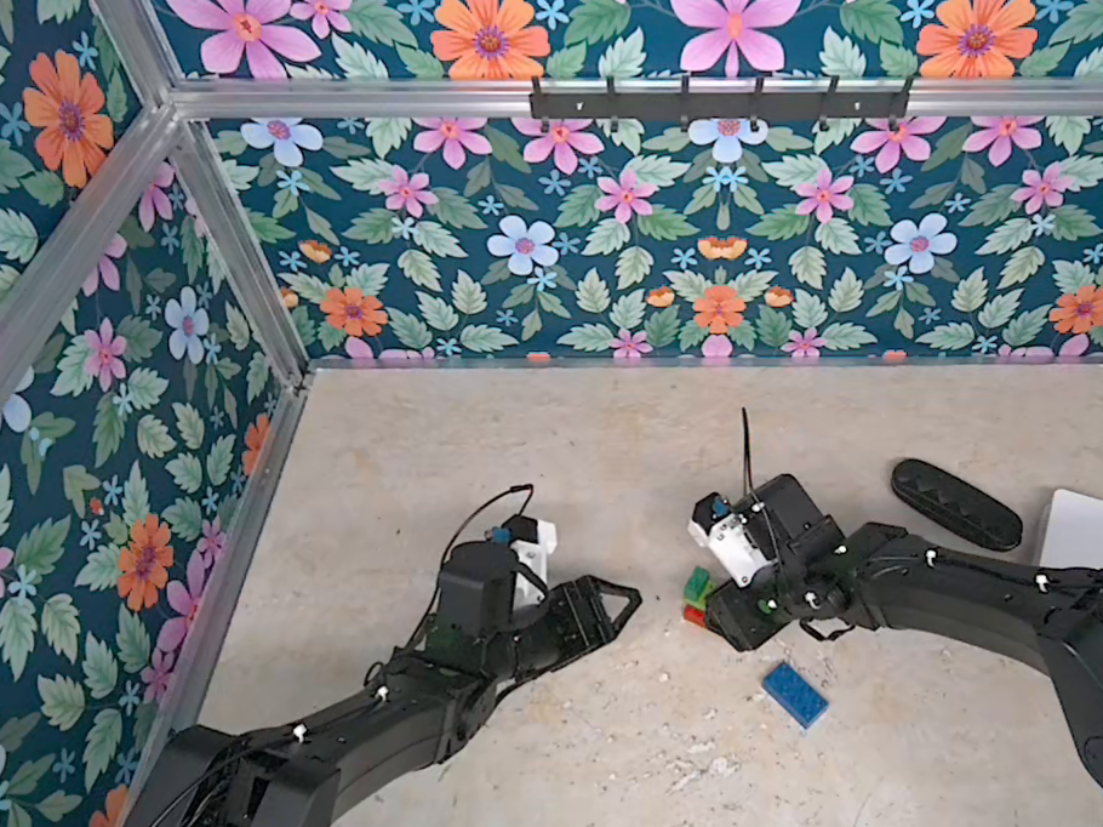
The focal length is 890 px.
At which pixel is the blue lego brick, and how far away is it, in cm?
(803, 701), 90.4 cm
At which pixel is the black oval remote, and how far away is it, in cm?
(926, 488), 105.8 cm
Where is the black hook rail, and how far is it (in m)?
(824, 104), 0.932 m
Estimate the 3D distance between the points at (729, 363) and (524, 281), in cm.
30.8
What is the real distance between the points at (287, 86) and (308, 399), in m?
0.415
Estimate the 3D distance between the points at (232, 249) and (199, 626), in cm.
45.3
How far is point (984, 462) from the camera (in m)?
1.124
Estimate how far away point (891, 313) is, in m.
1.203
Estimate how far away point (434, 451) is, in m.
1.134
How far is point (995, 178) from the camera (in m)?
1.038
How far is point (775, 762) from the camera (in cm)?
88.3
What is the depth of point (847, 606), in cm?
70.6
